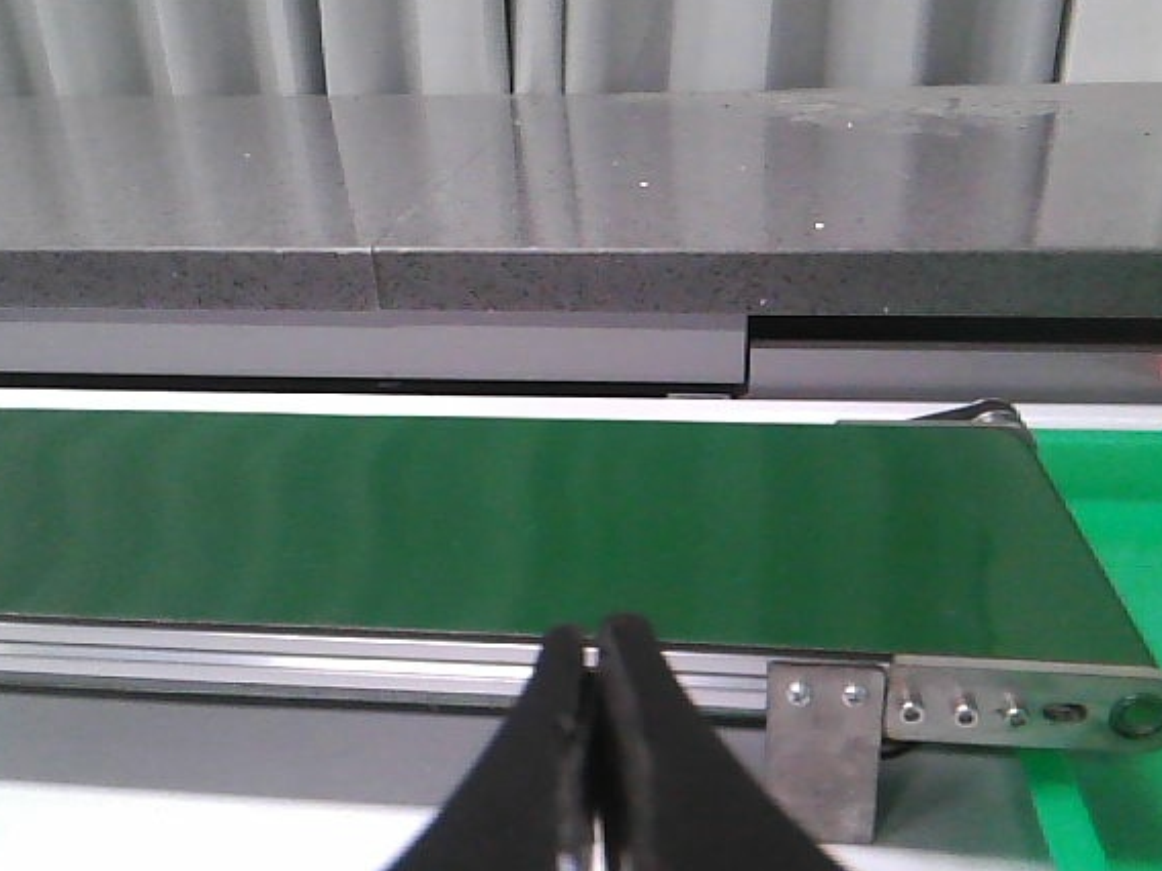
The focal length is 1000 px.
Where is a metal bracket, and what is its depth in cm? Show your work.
Location: (824, 703)
Edges: (767, 752), (878, 752)
Size in pixels = 878 - 767 = 111 px
True size: about 3.2 cm
Depth = focal length * true size / size in pixels = 1000 * 3.2 / 111 = 28.8 cm
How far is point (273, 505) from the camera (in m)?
0.380
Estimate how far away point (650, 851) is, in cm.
7.1
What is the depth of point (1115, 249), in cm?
53.6
